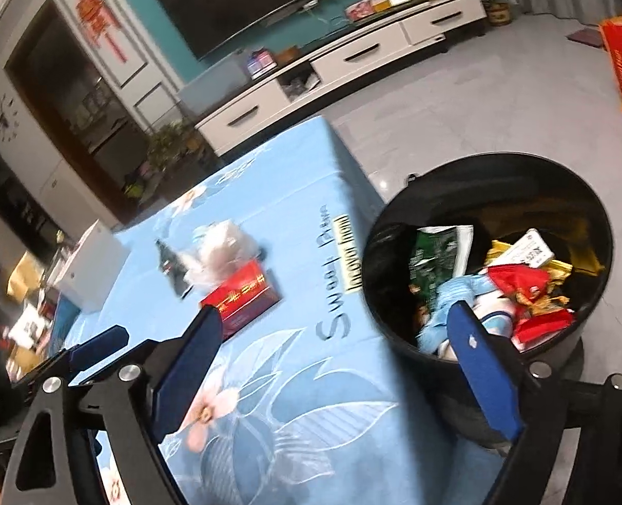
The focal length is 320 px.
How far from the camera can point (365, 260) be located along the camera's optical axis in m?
0.278

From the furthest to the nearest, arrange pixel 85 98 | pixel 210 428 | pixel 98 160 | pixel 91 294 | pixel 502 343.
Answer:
pixel 85 98 → pixel 98 160 → pixel 91 294 → pixel 210 428 → pixel 502 343

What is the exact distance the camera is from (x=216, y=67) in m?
1.667

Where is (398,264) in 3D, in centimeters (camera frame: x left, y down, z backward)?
(-8.9, 1.3, -31.5)

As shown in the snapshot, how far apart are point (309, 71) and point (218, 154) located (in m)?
0.809

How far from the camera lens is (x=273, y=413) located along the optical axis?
237 millimetres

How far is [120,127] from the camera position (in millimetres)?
3186

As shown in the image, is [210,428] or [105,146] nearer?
[210,428]

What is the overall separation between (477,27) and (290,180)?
6.749 feet

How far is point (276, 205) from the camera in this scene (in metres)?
0.448

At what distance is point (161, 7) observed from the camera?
146.5 cm

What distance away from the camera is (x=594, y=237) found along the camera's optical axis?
0.185 meters

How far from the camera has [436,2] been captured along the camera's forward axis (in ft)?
4.462

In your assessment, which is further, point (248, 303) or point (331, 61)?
point (331, 61)

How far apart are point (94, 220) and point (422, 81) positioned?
3120mm

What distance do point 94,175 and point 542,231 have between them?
3.364 meters

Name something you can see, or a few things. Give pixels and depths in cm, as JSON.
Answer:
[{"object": "black round bin", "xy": [599, 217], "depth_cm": 17.2}, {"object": "blue floral tablecloth", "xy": [291, 401], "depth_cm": 23.6}, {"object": "white box", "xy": [90, 267], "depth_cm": 59.3}, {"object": "red box", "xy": [243, 295], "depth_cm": 32.1}]

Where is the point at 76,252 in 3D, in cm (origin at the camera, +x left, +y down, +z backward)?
(53.5, 1.5, -57.5)
